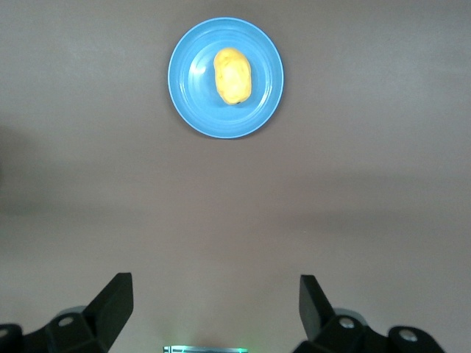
(1) How long is the potato at pixel column 232, row 77, as best you can tell in inches? A rough figure will do. Just the number.
Solution: 4
(2) Give me the width of the potato at pixel column 232, row 77, please. Measure in inches. A rough figure will do. Just the number.
Solution: 2
(3) Would you mind estimating how wide the plate at pixel column 196, row 99 is in inches? A rough figure will do. Just the number.
Solution: 8
